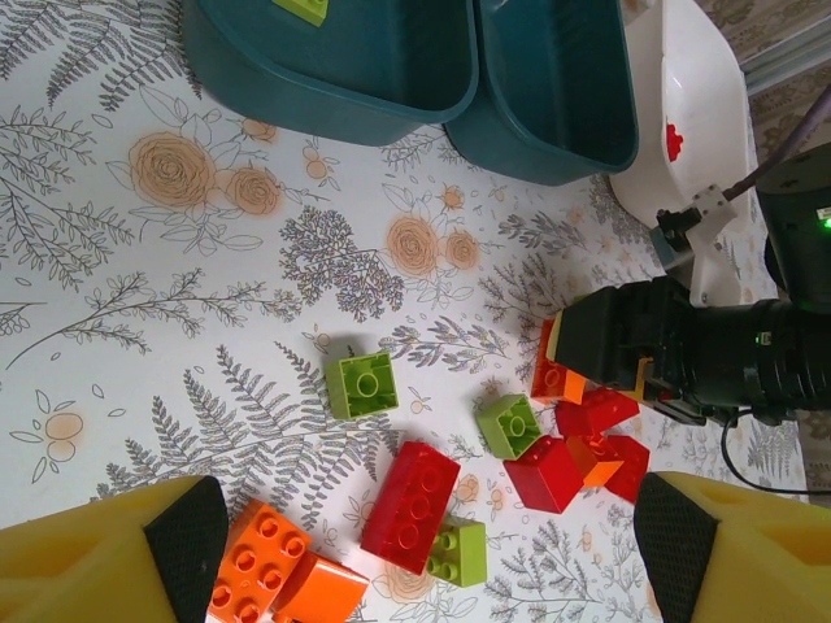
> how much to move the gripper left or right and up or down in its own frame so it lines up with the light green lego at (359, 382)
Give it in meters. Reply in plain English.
To line the gripper up with the light green lego at (359, 382) in its own frame, it should move 0.035 meters to the left and 0.079 meters down.
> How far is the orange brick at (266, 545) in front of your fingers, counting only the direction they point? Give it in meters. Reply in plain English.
Depth-wise, along the approach, the orange brick at (266, 545) lies in front of the fingers by 0.091 meters.
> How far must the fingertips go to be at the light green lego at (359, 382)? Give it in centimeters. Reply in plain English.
Measured from the fingertips, the light green lego at (359, 382) is 17.9 centimeters away.
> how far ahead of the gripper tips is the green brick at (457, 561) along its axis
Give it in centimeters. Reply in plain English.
Along where the gripper points, the separation between its tips and the green brick at (457, 561) is 12.1 centimeters.
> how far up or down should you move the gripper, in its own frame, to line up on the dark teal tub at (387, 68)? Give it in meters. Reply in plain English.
For the arm to point straight at the dark teal tub at (387, 68), its up/down shift in the gripper's own frame is 0.072 meters up.
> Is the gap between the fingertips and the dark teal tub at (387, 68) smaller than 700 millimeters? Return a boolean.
true
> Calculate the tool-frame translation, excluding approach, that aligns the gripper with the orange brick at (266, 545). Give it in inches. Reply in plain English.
The in-plane displacement from the gripper axis to the orange brick at (266, 545) amounts to 2.9 inches to the left and 4.9 inches down.
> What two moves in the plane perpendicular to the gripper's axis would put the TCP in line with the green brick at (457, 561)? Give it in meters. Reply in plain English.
The alignment correction needed for the green brick at (457, 561) in gripper coordinates is 0.019 meters to the right and 0.173 meters down.
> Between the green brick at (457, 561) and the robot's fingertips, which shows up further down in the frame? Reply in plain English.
In the frame, the green brick at (457, 561) appears further down.
